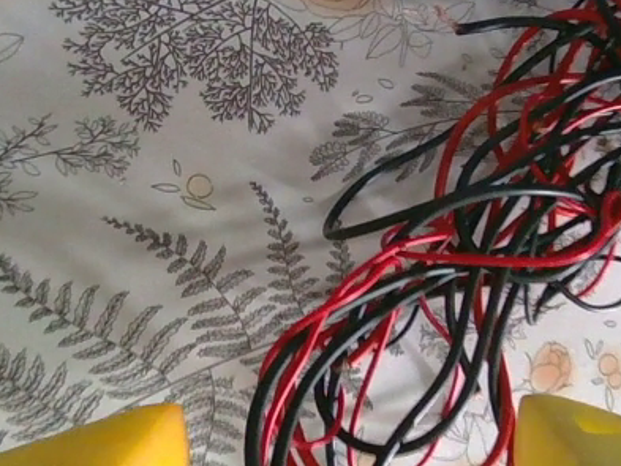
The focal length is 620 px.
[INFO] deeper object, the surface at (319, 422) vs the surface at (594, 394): surface at (594, 394)
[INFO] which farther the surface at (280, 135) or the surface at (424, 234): surface at (280, 135)
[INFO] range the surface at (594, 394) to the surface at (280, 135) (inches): 6
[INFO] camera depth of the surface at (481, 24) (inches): 9
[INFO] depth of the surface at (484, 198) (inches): 6
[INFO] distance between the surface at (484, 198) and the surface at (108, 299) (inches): 4
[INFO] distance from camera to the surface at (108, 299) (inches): 7
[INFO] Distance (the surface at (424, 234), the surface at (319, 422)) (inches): 3
